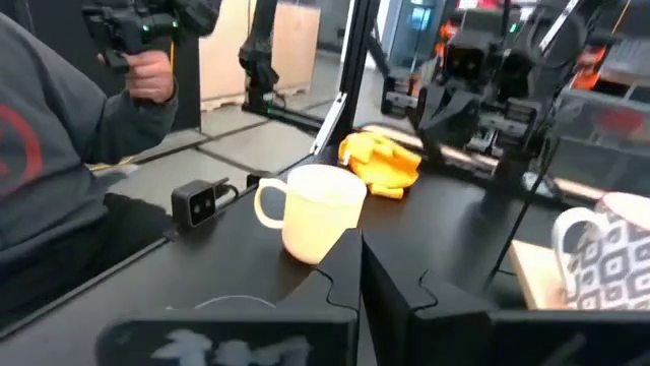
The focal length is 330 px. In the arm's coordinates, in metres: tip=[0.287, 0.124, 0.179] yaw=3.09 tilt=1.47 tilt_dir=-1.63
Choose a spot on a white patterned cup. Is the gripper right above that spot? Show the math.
White patterned cup: at (605, 270)
Where the gripper would land: below the picture
Offset right in the picture ≈ 0.235 m
Offset up in the picture ≈ 0.122 m
Picture right, in the arm's axes = (cos(yaw), sin(yaw)) = (cos(3.09), sin(3.09)) = (-0.999, 0.052)
Picture up, in the arm's axes = (-sin(yaw), cos(yaw)) = (-0.052, -0.999)
Move = offset right × picture right + offset up × picture up = 0.235 × (-0.999, 0.052) + 0.122 × (-0.052, -0.999) = (-0.241, -0.110) m
New position = tip + move = (0.287, 0.124) + (-0.241, -0.110) = (0.046, 0.014) m
Length of the move = √((-0.241)² + (-0.110)²) = 0.265 m
Lined up (within 0.02 m)? 0.265 ≥ 0.02, so no
